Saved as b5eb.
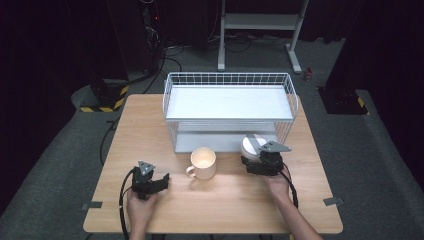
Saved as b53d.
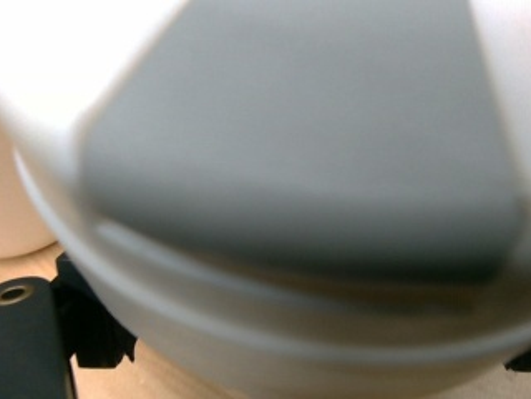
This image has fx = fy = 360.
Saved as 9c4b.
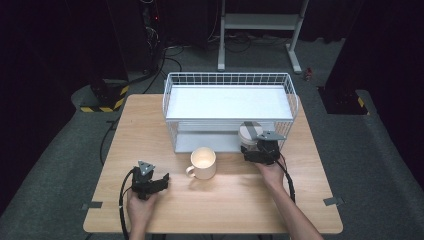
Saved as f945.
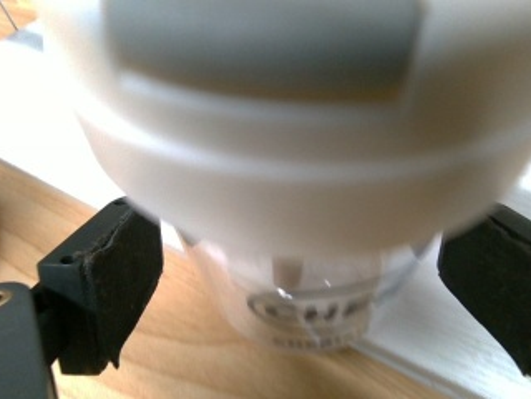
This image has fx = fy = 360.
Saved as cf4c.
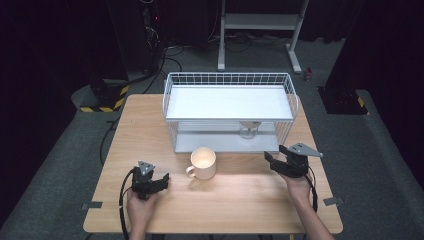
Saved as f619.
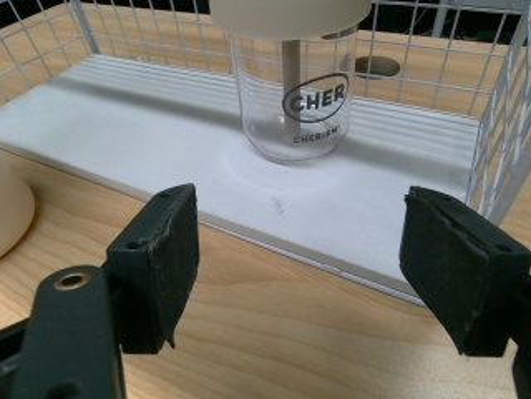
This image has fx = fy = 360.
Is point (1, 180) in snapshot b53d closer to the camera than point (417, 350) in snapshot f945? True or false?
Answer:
false
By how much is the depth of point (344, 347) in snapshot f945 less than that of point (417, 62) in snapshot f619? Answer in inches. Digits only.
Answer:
8.3
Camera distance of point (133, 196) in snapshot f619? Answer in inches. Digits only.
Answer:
9.8
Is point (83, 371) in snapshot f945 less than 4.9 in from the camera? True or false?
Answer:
true
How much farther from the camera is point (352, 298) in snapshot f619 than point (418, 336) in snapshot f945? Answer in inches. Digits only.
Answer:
2.3
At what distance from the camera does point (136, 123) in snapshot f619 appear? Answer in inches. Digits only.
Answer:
11.3
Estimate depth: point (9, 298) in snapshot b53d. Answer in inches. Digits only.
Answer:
2.4
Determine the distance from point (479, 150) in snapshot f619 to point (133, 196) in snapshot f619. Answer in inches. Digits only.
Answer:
9.0
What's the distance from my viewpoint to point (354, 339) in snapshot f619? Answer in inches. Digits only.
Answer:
6.6
